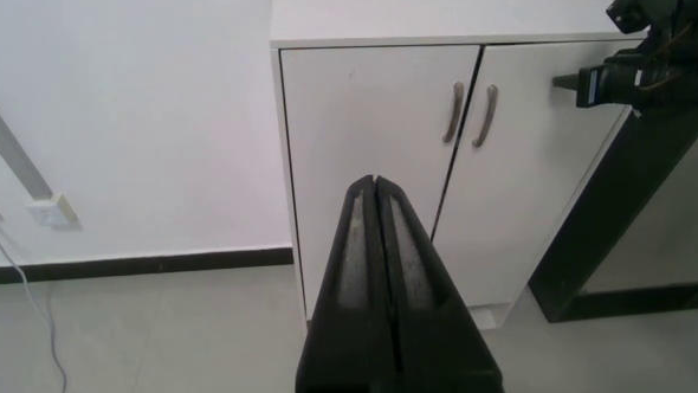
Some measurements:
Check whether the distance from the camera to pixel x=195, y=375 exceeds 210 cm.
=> No
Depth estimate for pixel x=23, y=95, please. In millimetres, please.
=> 771
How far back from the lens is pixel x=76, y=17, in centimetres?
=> 69.0
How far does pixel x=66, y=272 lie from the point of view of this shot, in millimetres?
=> 1122
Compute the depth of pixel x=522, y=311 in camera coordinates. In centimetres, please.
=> 114.0
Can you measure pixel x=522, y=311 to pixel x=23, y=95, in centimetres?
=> 133.7
